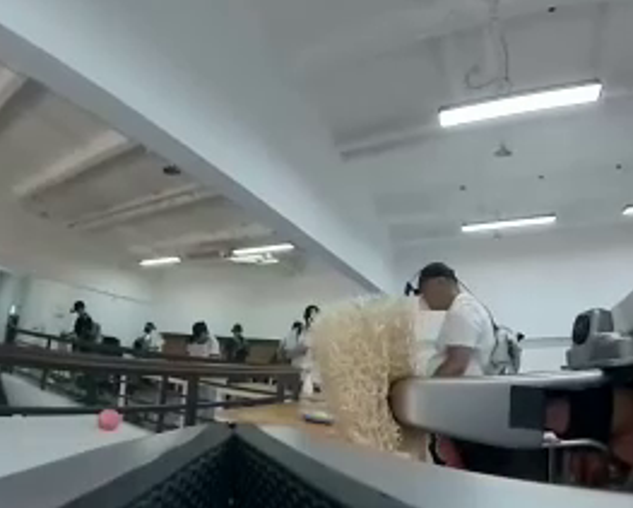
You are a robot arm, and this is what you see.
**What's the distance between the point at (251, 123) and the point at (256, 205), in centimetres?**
Approximately 62.1 cm

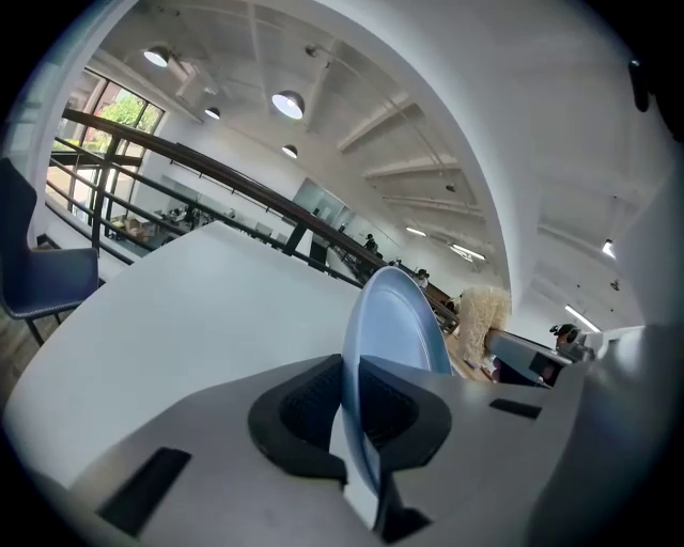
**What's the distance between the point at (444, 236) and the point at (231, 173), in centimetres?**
Approximately 617.1 cm

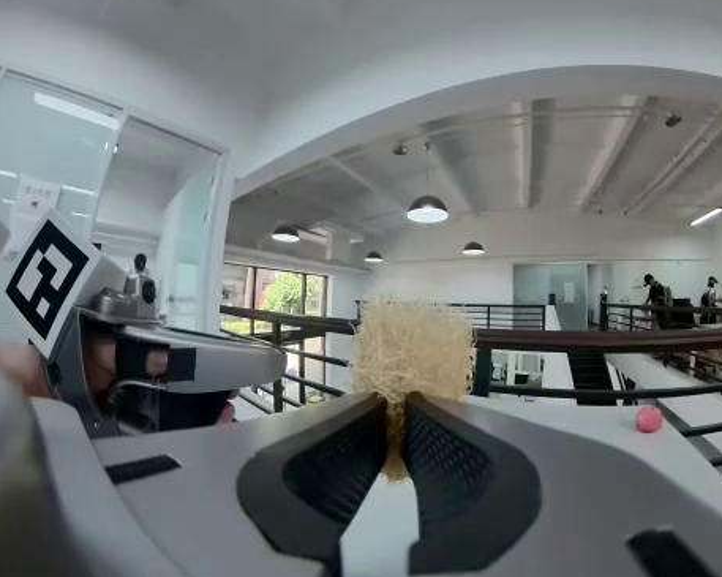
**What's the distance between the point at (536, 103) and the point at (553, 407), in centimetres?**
Approximately 359.8 cm

